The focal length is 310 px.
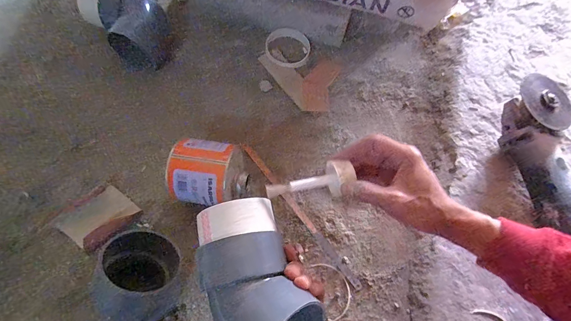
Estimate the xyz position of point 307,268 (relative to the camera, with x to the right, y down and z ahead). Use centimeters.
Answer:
(3.6, 17.2, 48.8)

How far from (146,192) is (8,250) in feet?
0.728

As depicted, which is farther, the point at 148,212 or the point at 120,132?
the point at 120,132

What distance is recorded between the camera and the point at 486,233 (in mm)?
307

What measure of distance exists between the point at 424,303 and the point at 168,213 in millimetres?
422

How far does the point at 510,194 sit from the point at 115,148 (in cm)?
68.6

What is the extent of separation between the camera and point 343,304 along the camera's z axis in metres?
0.469

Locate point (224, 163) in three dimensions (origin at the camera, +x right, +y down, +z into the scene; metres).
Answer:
(-0.085, 0.004, 0.428)

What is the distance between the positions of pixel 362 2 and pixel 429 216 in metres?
0.423

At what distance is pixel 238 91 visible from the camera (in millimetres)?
598

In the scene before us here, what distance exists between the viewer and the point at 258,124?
0.574 m

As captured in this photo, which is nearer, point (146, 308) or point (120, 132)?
point (146, 308)

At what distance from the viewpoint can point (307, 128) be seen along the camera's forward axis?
1.886ft

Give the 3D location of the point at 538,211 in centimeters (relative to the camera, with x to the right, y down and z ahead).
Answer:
(39.3, 8.0, 47.7)

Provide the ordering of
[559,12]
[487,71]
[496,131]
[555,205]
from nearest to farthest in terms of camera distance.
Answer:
[555,205] → [496,131] → [487,71] → [559,12]

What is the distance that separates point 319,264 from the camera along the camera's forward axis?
1.610 feet

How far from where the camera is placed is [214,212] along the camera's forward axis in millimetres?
324

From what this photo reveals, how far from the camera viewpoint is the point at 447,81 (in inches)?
23.99

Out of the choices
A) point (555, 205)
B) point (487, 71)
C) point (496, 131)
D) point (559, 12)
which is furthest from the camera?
point (559, 12)

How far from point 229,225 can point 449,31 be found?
65.2 cm

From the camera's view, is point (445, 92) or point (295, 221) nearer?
point (295, 221)

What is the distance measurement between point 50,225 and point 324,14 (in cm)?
61.1

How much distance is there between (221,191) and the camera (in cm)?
43.5
